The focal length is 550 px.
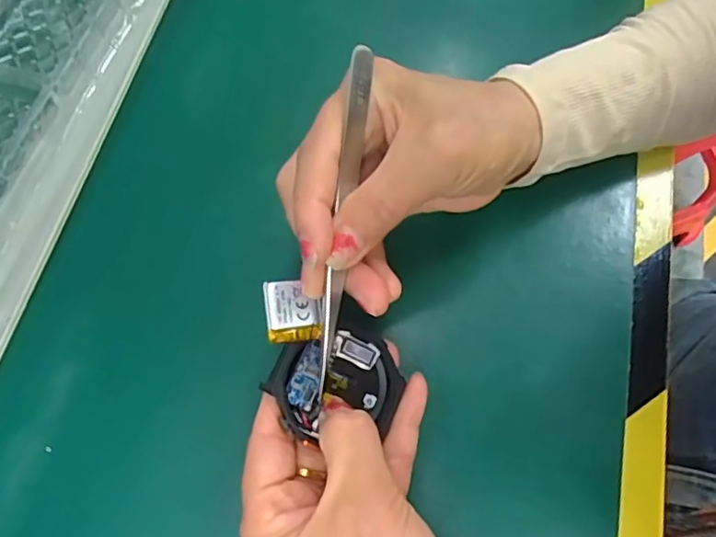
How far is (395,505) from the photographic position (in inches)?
6.84

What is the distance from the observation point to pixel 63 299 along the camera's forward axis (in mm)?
349

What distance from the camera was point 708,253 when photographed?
1.06 metres

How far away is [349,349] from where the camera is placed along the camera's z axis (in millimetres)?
220

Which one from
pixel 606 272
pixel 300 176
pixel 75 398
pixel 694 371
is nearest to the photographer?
pixel 300 176

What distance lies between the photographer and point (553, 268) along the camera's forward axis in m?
0.27

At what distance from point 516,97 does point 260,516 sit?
0.18m

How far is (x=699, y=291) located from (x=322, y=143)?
447 millimetres

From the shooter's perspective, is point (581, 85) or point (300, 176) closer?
point (300, 176)

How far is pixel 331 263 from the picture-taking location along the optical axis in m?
0.19

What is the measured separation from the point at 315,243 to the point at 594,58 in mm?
156

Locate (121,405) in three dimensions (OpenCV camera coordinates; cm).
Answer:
(-14.9, 8.6, 34.6)

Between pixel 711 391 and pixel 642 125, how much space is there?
0.20 meters

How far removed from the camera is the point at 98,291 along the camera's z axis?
359 millimetres

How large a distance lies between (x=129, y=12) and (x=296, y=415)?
21.3 centimetres

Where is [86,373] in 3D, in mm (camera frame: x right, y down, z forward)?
(-169, 66, 342)

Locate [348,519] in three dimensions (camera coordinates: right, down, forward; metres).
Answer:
(-0.003, 0.078, 0.172)

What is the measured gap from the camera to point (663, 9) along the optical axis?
0.26 m

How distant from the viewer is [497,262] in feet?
0.90

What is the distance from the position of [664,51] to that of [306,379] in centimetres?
21.5

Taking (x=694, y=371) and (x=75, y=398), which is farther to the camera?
(x=694, y=371)

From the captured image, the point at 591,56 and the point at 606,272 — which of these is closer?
the point at 591,56

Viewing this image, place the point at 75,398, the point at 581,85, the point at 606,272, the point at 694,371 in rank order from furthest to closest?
the point at 694,371 > the point at 75,398 > the point at 606,272 > the point at 581,85
